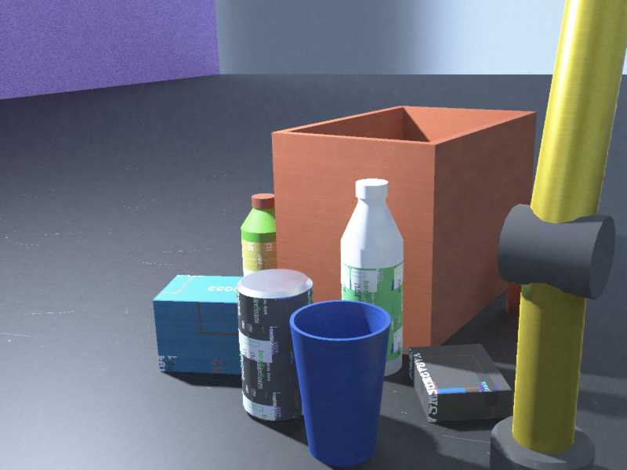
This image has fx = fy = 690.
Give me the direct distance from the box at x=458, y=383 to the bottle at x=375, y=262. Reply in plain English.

Somewhere around 13 cm.

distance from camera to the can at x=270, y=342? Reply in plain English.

It's 58 cm away.

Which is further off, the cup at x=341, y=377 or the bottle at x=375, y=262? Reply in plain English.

The farther one is the bottle.

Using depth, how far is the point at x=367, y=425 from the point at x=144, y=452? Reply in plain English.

It comes to 19 cm.

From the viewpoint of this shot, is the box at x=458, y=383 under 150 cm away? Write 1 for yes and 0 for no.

1

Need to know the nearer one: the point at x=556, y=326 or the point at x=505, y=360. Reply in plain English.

the point at x=556, y=326

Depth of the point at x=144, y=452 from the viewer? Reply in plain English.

Roughly 56 cm from the viewpoint.

